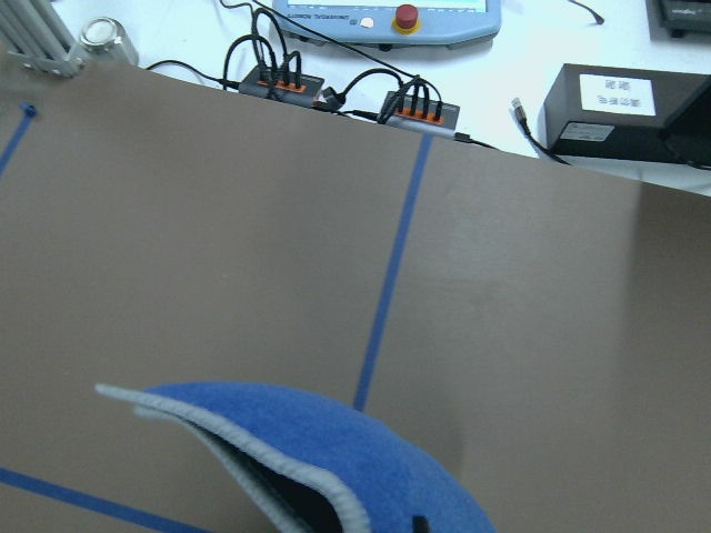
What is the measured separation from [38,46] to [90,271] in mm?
234

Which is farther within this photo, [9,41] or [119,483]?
[9,41]

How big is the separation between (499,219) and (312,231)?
17.6 centimetres

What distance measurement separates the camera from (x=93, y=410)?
426mm

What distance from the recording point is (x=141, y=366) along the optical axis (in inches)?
17.27

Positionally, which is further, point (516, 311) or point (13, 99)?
point (13, 99)

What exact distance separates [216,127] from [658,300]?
1.477 feet

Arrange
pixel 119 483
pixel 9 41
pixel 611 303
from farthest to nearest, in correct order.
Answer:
pixel 9 41, pixel 611 303, pixel 119 483

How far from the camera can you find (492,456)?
0.413 m

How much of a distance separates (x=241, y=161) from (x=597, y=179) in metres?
0.348

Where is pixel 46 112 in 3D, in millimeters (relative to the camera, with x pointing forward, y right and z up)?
(527, -320, 157)

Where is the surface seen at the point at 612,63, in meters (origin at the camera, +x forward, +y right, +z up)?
(0.674, 0.336, 0.265)

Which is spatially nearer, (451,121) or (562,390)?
(562,390)

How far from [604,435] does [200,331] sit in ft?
1.147

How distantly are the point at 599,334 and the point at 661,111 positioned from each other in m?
0.291

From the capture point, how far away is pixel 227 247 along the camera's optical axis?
0.476m

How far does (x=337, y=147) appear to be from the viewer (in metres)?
0.513

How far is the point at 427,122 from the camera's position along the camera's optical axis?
604mm

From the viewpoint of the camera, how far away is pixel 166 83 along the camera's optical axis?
0.539 metres

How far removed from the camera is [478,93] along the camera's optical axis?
0.657 m

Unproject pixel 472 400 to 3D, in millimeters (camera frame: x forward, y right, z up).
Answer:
(428, 96, -113)

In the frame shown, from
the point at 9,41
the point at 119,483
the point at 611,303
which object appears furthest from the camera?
the point at 9,41

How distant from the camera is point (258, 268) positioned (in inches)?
18.48
